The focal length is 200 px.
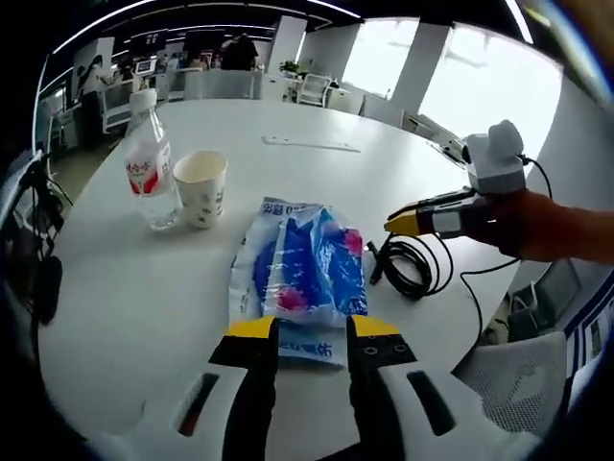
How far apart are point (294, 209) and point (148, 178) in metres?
0.193

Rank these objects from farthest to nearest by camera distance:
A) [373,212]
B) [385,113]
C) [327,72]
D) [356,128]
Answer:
[327,72]
[385,113]
[356,128]
[373,212]

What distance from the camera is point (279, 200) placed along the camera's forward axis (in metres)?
0.280

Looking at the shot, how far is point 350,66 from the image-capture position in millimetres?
3272

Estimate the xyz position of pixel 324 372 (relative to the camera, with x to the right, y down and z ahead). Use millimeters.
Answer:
(11, 135, 157)

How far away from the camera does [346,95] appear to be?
2885 mm

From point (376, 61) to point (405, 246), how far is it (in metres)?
4.065

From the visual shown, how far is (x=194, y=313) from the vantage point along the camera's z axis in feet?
0.534

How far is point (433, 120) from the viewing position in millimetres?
2109

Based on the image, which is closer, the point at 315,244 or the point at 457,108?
the point at 315,244

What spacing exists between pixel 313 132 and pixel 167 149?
0.519 meters

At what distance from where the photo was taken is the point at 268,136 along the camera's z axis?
493mm

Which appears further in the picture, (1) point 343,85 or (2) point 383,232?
(1) point 343,85

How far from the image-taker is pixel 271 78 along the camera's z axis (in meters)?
2.321

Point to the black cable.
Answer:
(411, 269)

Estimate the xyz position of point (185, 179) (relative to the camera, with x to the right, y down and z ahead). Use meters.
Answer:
(-0.158, -0.062, 0.210)

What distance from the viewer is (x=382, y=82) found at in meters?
2.731
